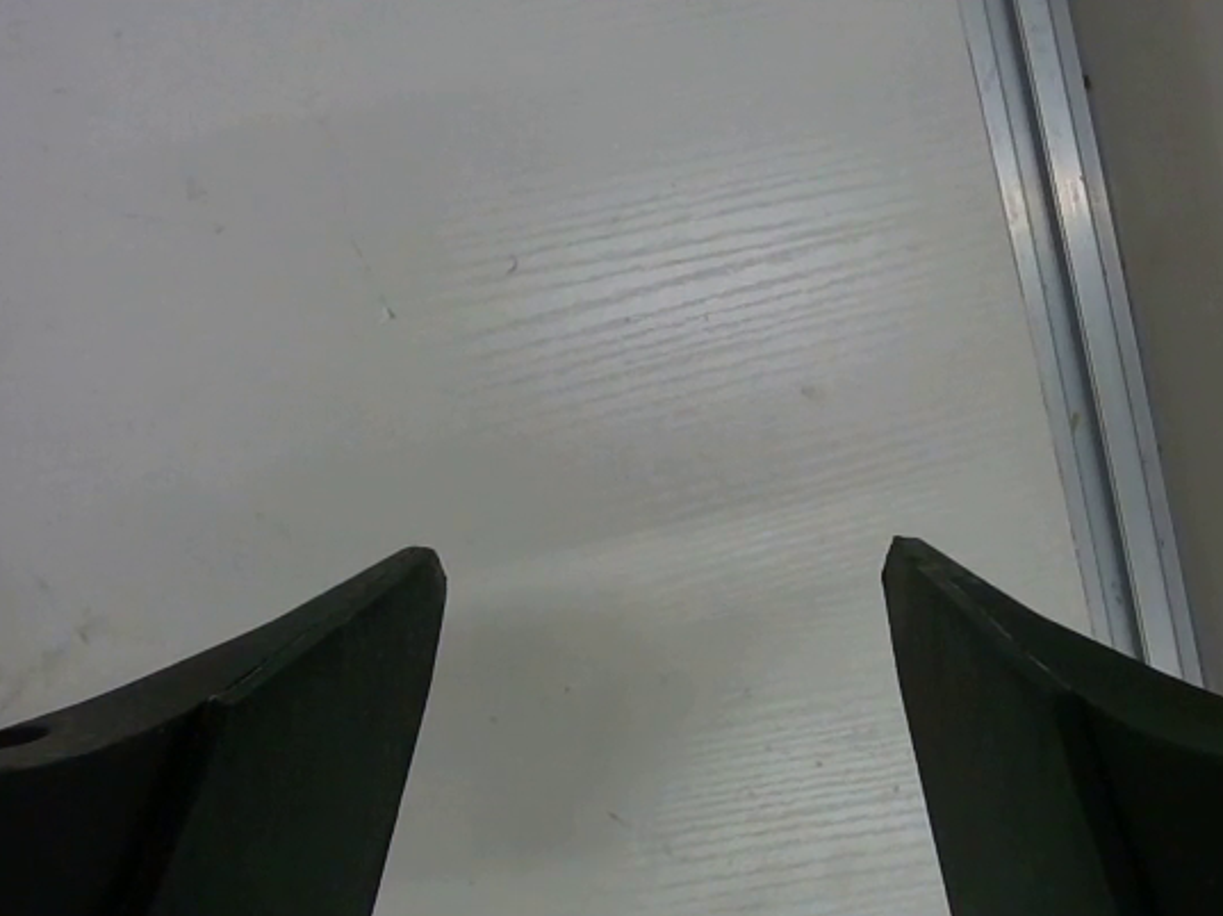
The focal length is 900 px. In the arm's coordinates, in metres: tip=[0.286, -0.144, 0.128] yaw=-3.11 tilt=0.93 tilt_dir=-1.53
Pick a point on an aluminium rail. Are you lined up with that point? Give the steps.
Aluminium rail: pixel (1078, 326)
Going straight down, the gripper lands at: (682, 535)
Offset right in the image ≈ 0.121 m
Offset up in the image ≈ 0.061 m
Image right, in the arm's axes = (cos(yaw), sin(yaw)) = (cos(-3.11), sin(-3.11)) = (-1.000, -0.032)
Image up, in the arm's axes = (-sin(yaw), cos(yaw)) = (0.032, -1.000)
Move = offset right * image right + offset up * image up = 0.121 * (-1.000, -0.032) + 0.061 * (0.032, -1.000) = (-0.119, -0.065) m
New position = tip + move = (0.286, -0.144) + (-0.119, -0.065) = (0.167, -0.209) m
Distance to move = sqrt((-0.119)^2 + (-0.065)^2) = 0.136 m
Lined up (within 0.02 m)? 0.136 >= 0.02, so no
